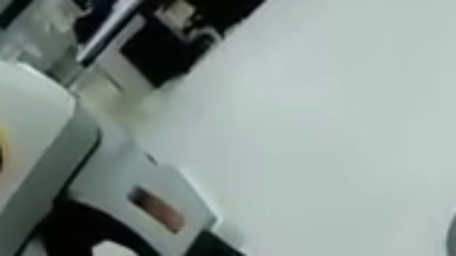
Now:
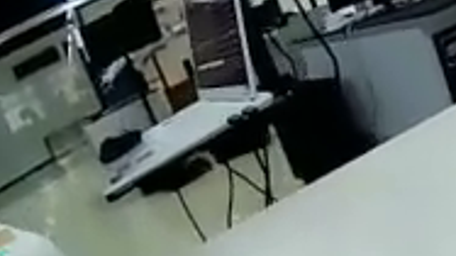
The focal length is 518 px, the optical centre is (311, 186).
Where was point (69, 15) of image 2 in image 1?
out of view
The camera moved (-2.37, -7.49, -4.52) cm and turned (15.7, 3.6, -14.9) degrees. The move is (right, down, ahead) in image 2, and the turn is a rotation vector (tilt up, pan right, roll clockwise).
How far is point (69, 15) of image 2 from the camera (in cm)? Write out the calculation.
In image 1: out of view, so can't triangulate
Depth by eye: about 429.6 cm
